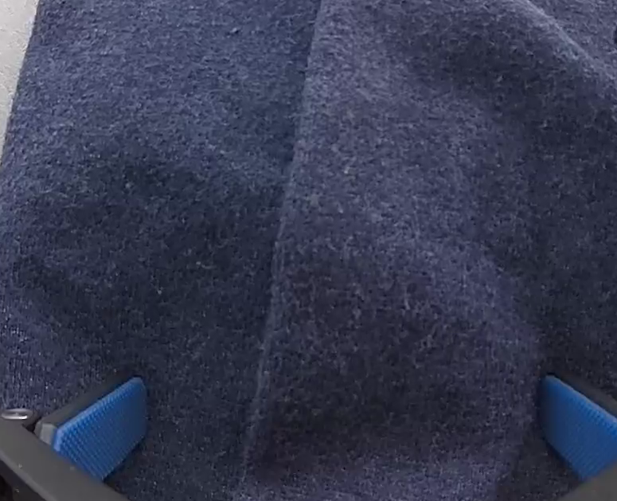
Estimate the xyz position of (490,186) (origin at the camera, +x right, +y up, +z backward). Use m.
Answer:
(0.044, 0.015, -0.138)

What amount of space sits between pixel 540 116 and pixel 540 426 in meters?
0.08

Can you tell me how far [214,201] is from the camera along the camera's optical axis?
0.14 metres

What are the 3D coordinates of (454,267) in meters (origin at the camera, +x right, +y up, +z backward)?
(0.033, -0.004, -0.130)

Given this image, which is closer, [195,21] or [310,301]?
[310,301]

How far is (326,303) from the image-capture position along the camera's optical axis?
4.98 inches

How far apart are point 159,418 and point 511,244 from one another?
9.5 cm

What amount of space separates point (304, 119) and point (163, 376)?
70mm

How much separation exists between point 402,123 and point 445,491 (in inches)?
3.34

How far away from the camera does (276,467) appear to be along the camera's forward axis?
128mm

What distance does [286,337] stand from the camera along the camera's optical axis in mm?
126

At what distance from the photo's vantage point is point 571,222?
5.39 inches

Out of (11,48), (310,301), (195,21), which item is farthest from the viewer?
(11,48)

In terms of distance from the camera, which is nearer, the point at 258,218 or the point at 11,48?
the point at 258,218

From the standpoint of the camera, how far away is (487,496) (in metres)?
0.12

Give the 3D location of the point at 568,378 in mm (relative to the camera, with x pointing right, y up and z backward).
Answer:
(60, -30, -126)

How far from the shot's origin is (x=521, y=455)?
0.415 feet

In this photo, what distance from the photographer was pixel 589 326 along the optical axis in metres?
0.13

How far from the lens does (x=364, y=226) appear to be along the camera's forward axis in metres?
0.13

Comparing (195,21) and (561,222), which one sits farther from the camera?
(195,21)

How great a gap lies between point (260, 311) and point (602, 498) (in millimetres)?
89

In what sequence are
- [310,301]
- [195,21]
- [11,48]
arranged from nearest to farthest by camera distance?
[310,301], [195,21], [11,48]

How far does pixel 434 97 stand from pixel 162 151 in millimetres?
69
